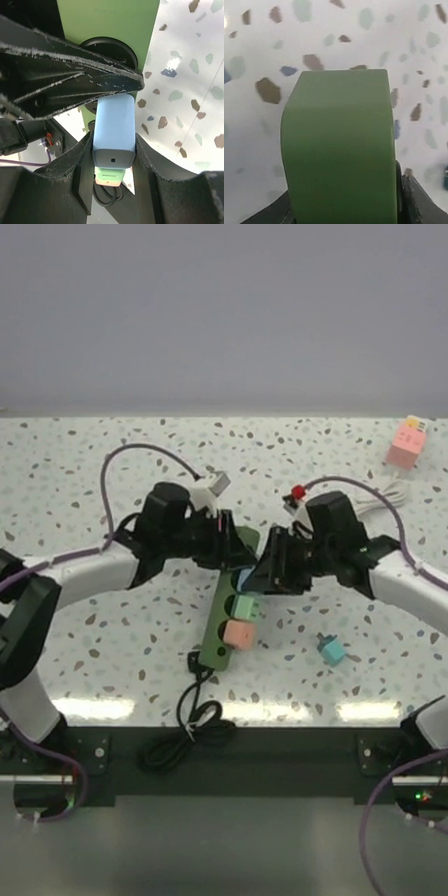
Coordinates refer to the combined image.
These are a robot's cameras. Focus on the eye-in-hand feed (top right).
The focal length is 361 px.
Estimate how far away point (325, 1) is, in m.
0.264
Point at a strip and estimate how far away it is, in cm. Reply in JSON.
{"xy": [341, 164], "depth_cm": 9.1}
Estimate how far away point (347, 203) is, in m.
0.096
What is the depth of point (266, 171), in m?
0.225
